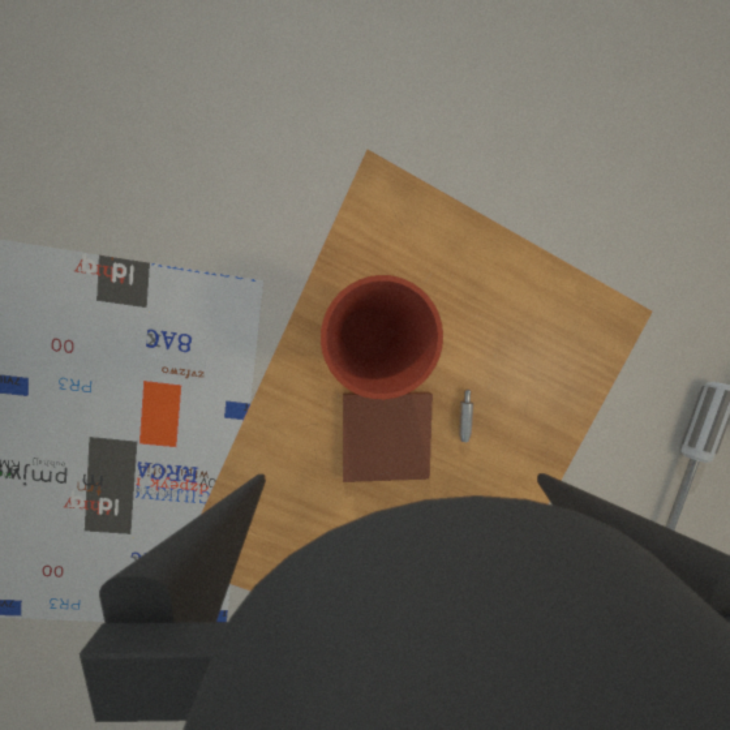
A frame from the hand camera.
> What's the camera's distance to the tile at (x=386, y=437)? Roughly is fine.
27 centimeters.
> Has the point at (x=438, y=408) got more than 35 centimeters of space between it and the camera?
No.
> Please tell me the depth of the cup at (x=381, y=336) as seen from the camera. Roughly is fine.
26 centimeters.
